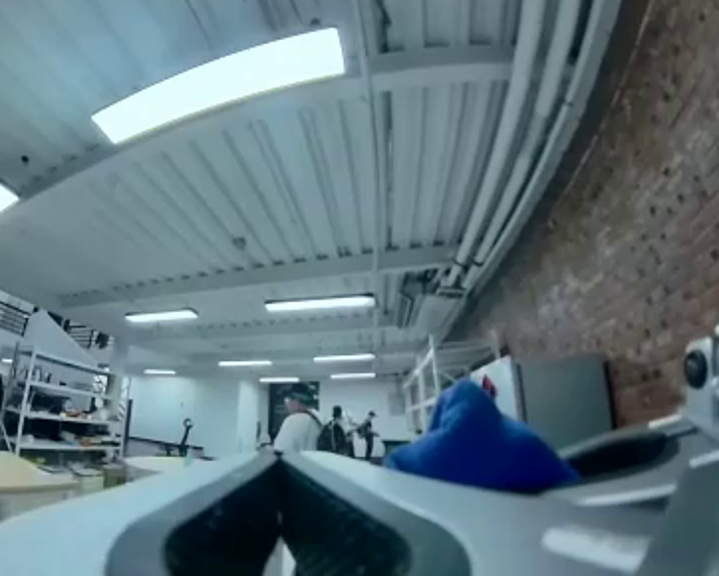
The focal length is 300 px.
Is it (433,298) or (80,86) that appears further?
(433,298)

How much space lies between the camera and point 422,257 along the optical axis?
3.018 m

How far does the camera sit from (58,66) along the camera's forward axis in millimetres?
824

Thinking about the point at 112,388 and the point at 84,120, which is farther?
the point at 112,388

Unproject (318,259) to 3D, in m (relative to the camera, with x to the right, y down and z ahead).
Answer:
(-0.412, -0.303, 3.086)

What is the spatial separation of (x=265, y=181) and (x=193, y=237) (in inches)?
39.17

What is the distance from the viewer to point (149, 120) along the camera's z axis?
3.355 feet

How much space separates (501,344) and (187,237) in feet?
10.096

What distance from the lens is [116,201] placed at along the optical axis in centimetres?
180.9

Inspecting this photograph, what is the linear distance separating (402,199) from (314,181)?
28.63 inches

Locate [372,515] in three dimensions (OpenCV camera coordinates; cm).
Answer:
(0.7, 5.9, 6.8)

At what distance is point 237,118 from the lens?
4.289ft

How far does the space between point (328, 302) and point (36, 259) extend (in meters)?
3.546

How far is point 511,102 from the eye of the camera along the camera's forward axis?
125.7 cm

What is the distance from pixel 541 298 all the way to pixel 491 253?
54.6 centimetres

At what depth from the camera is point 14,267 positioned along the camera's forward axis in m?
2.133

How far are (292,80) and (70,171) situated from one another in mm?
1630

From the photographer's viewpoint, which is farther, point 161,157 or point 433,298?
point 433,298

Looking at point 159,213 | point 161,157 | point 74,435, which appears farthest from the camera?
point 74,435

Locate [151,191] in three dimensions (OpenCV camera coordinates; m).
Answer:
(-1.519, -0.775, 1.829)

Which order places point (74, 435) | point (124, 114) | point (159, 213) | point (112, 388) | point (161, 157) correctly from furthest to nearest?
point (112, 388), point (74, 435), point (159, 213), point (161, 157), point (124, 114)

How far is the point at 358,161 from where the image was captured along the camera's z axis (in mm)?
1999

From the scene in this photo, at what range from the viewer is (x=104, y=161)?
1.272 meters
